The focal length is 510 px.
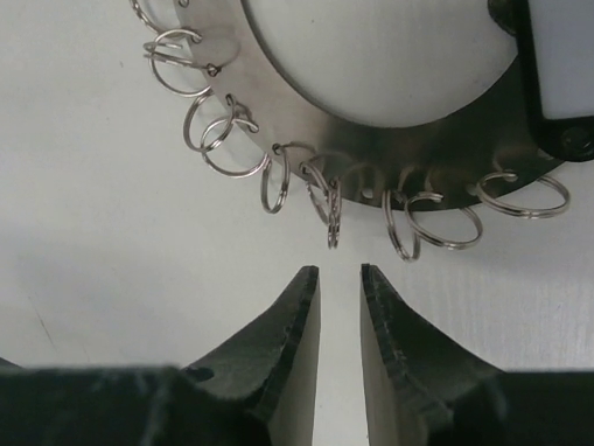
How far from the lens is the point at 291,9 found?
14.6cm

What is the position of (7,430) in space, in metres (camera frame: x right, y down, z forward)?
(-0.018, 0.013, 0.033)

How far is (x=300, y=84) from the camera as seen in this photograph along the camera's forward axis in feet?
0.513

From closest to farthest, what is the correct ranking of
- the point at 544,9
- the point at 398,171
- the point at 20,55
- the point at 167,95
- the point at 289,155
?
the point at 544,9 < the point at 398,171 < the point at 289,155 < the point at 167,95 < the point at 20,55

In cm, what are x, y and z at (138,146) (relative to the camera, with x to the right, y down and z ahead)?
(-6.5, -3.2, 21.4)

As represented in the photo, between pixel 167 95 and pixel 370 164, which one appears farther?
pixel 167 95

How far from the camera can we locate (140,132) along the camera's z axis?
20.9 centimetres

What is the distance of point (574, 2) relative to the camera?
0.100m

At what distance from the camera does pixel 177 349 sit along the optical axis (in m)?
0.277

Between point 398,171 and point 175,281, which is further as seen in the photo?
point 175,281

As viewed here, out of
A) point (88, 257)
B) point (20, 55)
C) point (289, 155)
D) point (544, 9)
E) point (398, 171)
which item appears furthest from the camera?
point (88, 257)

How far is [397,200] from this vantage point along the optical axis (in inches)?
6.07

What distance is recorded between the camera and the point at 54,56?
0.217m

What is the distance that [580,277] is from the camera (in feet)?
0.441

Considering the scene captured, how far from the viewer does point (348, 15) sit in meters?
0.137

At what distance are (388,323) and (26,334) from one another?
14.65 inches

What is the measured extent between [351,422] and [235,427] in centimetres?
19.1

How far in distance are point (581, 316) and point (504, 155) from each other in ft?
0.177

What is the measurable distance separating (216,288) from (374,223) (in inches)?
3.72

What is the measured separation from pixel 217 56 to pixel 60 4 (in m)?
0.078

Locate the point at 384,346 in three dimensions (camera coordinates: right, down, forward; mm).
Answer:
(15, 21, 85)

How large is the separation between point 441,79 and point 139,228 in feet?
0.534

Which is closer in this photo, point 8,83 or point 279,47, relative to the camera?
point 279,47
